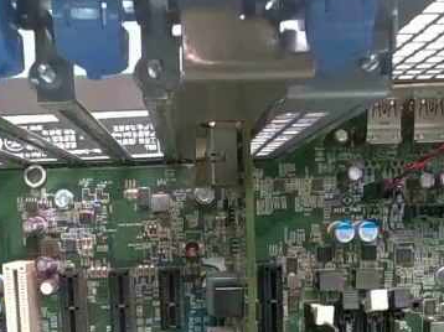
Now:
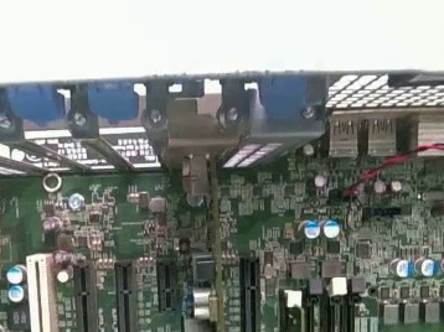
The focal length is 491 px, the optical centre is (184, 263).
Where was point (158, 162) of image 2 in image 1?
[160, 152]
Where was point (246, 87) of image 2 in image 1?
[281, 27]
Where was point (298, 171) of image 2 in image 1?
[327, 162]
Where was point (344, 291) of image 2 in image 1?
[384, 306]
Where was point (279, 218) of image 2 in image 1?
[305, 218]
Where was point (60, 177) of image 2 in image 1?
[44, 170]
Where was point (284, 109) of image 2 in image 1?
[338, 57]
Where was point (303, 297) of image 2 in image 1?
[335, 313]
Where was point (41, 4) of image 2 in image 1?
out of view
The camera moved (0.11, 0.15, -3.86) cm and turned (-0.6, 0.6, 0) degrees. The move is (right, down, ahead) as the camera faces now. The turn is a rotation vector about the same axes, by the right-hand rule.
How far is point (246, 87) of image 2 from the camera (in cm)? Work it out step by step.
In image 1: (281, 27)
Lens distortion: small
Corrected for the turn = (281, 27) rotated by (0.6, -0.6, 0) degrees = (276, 21)
Parallax in y = 21 - 87 = -66 px
Pixels from centre = 21 - 263 = -242 px
Depth = (focal length · move down - pixels from centre · move ahead) / parallax = (491 · 0.15 - (-242) · (-3.86)) / (-66) = (73.65 - 934.12) / (-66) = -860.47 / (-66) = 13.0 cm
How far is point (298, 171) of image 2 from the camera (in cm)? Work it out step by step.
In image 1: (327, 162)
Lens distortion: small
Corrected for the turn = (327, 162) rotated by (0.6, -0.6, 0) degrees = (322, 157)
Parallax in x = 322 - 298 = 24 px
Pixels from centre = 322 - 184 = 138 px
Depth = (focal length · move right - pixels from centre · move ahead) / parallax = (491 · 0.11 - 138 · (-3.86)) / 24 = (54.01 - (-532.68)) / 24 = 586.69 / 24 = 24.4 cm
